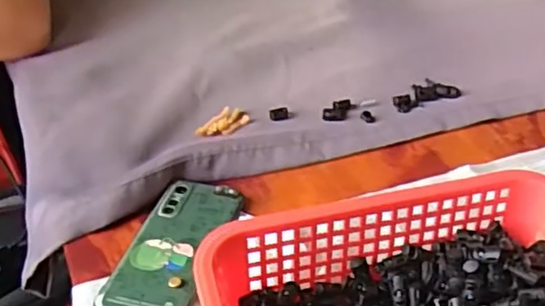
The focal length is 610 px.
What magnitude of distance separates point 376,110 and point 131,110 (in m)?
0.26

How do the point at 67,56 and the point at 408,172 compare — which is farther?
the point at 67,56

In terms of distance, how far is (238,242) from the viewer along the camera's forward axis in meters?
0.43

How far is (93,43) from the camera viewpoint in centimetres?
78.7

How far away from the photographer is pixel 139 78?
71.9 cm

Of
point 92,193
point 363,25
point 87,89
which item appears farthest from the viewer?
point 363,25

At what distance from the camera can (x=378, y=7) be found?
0.86 metres

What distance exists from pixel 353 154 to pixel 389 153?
1.51 inches

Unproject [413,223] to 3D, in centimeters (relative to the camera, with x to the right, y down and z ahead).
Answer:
(11.1, 5.6, 47.5)

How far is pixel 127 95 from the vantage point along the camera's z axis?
27.15 inches

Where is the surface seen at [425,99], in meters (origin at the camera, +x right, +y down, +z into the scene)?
(0.172, -0.059, 0.694)

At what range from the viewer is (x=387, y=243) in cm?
47.3

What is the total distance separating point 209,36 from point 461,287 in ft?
1.68

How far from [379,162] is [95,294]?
0.30 m

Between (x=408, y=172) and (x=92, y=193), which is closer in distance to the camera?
(x=92, y=193)

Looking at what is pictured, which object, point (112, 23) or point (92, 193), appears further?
point (112, 23)

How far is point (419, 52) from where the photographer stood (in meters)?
0.78

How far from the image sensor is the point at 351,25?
82.5 cm

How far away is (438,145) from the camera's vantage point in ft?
2.11

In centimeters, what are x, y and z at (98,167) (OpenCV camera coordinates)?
(-16.4, 1.6, 59.2)

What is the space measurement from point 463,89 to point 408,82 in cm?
6.3

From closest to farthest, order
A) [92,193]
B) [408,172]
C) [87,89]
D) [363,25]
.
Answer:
[92,193], [408,172], [87,89], [363,25]

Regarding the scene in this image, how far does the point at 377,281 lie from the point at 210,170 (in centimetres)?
20.3
